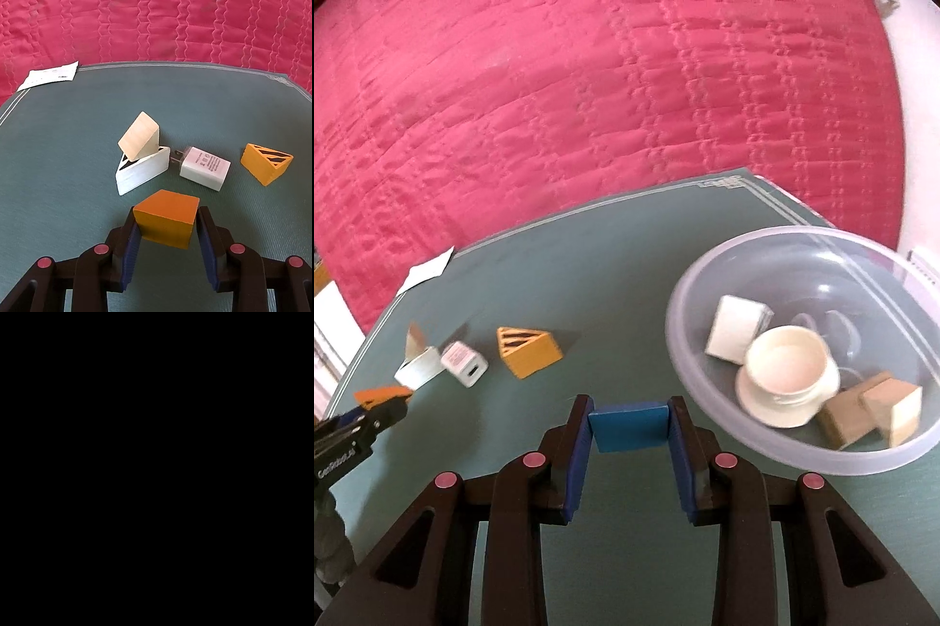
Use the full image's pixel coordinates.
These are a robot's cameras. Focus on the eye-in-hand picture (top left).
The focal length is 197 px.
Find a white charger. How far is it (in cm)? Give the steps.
Pixel: (205, 167)
Edge pixels: (192, 180), (204, 150)
Apparent size = √((204 − 192)² + (180 − 150)²) = 32 px
True size ≈ 3.2 cm
Distance = focal length × true size ÷ apparent size = 197 × 3.2 ÷ 32 = 19.7 cm
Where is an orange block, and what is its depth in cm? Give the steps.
Pixel: (167, 223)
Edge pixels: (132, 209), (194, 224)
Apparent size = √((194 − 132)² + (224 − 209)²) = 64 px
True size ≈ 3.2 cm
Distance = focal length × true size ÷ apparent size = 197 × 3.2 ÷ 64 = 9.9 cm
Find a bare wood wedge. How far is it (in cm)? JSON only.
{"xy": [138, 134], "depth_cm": 16.8}
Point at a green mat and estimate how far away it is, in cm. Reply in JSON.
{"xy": [42, 191], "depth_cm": 16.8}
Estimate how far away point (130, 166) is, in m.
0.161
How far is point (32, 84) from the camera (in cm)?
34.4
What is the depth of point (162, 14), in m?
0.395
